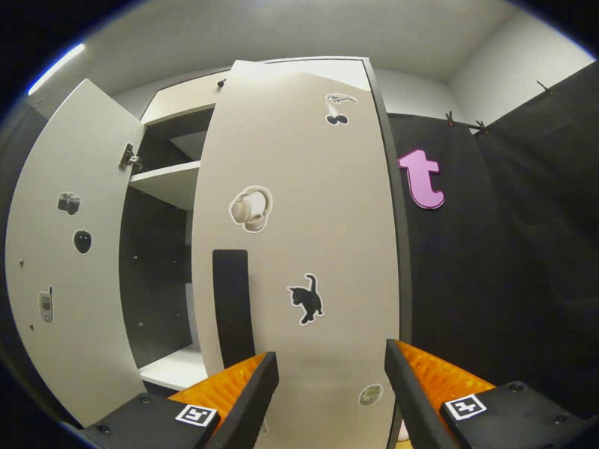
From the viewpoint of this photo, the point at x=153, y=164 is 50.7 cm away.
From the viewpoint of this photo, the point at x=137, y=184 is 44.0 cm away.
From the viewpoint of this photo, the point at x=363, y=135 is 37.8 cm away.
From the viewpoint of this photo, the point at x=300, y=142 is 35.8 cm away.
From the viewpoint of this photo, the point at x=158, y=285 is 53.2 cm away.
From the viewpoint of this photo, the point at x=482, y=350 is 75.7 cm away.
